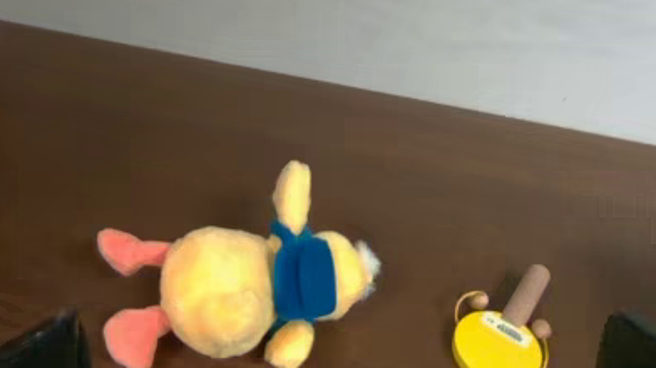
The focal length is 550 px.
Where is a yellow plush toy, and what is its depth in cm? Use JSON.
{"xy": [250, 285], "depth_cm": 27.1}
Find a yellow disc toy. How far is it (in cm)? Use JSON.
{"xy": [499, 352], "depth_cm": 31.0}
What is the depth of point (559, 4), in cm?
55.6
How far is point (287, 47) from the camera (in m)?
0.632
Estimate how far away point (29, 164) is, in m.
0.423
